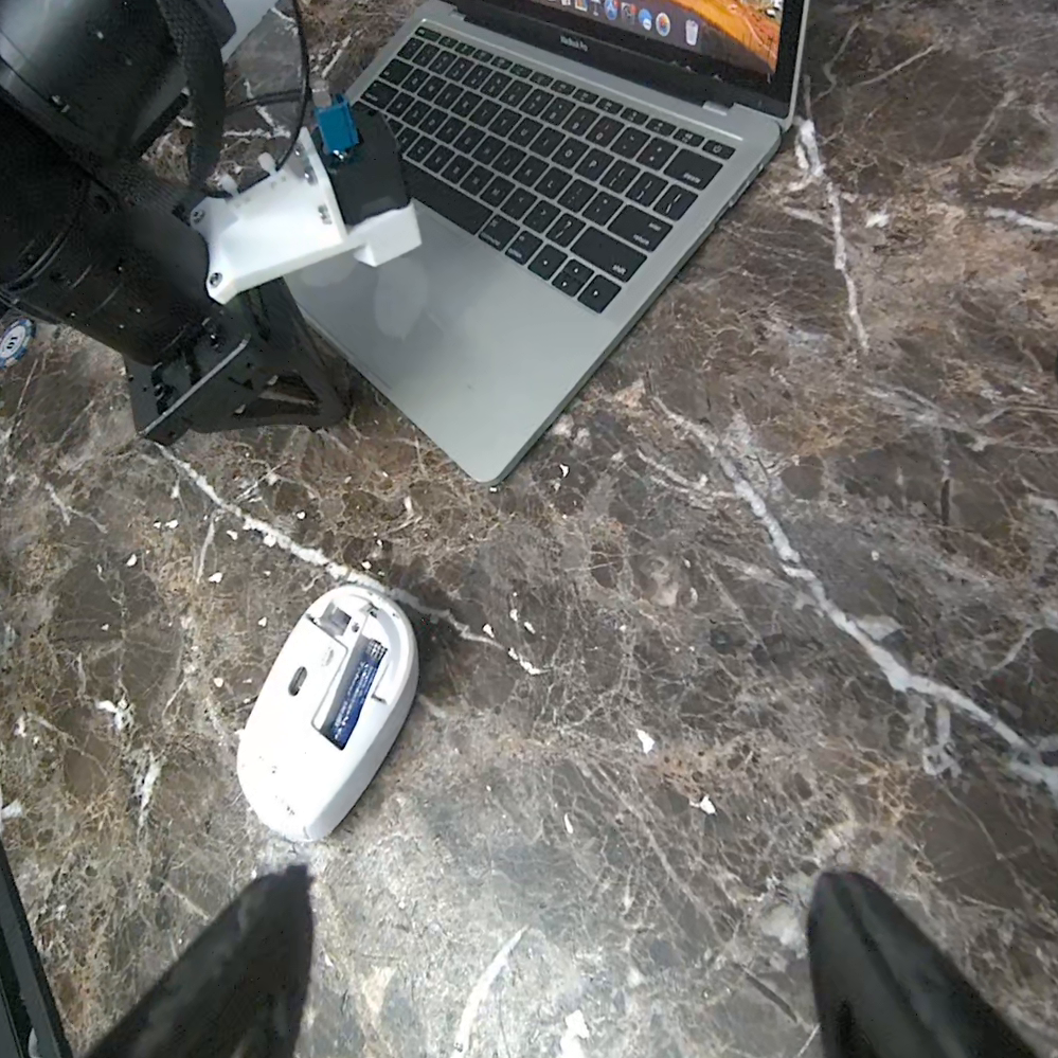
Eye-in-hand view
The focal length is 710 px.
<question>If this photo were turned upside down, which would then appear higher in it: the silver laptop or the white wireless mouse?</question>
<answer>the white wireless mouse</answer>
<question>For someone behind the camera facing the same way, is the white wireless mouse on their left-hand side?</question>
<answer>yes</answer>
<question>Scanning this photo from top to bottom, which do you reach first, the white wireless mouse or the silver laptop?</question>
<answer>the silver laptop</answer>
<question>If the column index for the silver laptop were accidentally copied from the white wireless mouse, would it be too large or too small, with columns numbered left to right?</question>
<answer>too small</answer>
